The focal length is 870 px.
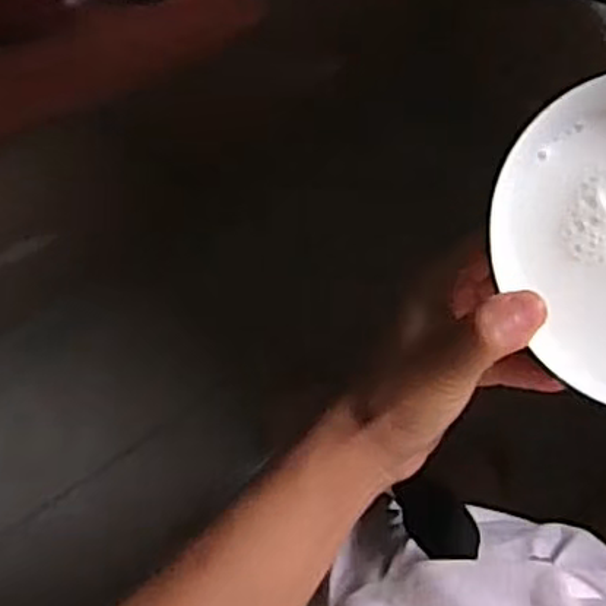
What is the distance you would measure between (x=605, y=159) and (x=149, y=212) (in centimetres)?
104.3

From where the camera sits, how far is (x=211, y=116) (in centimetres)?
130.5

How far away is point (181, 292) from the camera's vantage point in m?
1.358

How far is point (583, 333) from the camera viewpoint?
345 millimetres

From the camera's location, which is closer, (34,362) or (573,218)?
(573,218)

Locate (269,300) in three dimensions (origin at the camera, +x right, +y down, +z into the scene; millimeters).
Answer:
(-49, -8, 1367)

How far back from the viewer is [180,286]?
1.358 meters

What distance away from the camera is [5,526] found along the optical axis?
1376 millimetres

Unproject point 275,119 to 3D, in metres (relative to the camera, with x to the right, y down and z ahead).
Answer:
(-0.042, -0.283, 1.319)

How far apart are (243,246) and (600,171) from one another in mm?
1032

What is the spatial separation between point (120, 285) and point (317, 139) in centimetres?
36.4

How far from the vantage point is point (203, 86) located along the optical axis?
4.248 feet

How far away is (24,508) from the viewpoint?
1.373 metres

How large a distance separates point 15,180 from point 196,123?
0.261 m

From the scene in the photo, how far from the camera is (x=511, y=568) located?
0.406m

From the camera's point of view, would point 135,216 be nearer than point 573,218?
No

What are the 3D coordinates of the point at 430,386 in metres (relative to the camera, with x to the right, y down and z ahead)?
(0.050, 0.032, 0.342)

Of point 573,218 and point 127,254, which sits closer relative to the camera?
point 573,218

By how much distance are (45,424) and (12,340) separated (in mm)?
132

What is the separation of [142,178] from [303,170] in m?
0.239

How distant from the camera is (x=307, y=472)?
36.2 cm
